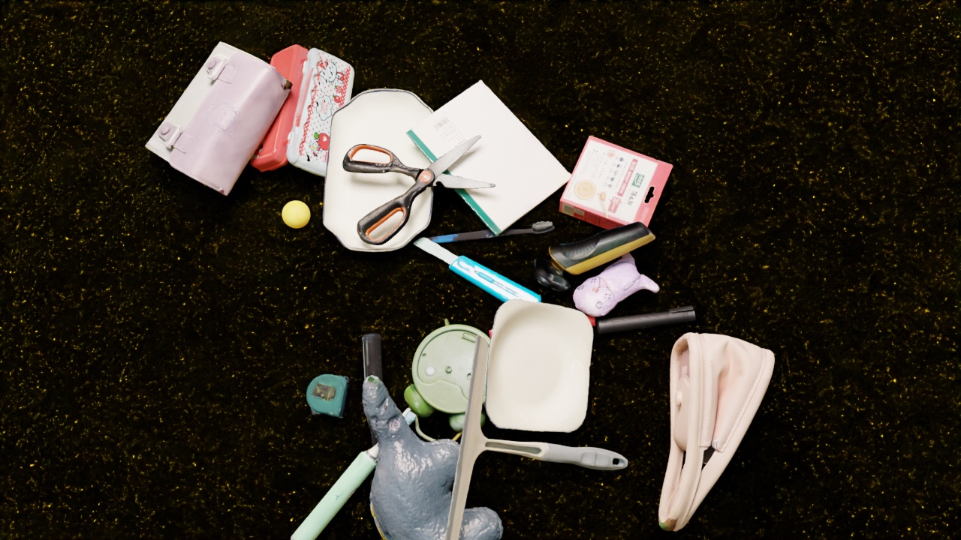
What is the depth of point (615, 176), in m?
0.963
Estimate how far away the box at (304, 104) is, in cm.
106.8
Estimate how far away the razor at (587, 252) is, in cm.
93.7
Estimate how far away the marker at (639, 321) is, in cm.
93.4
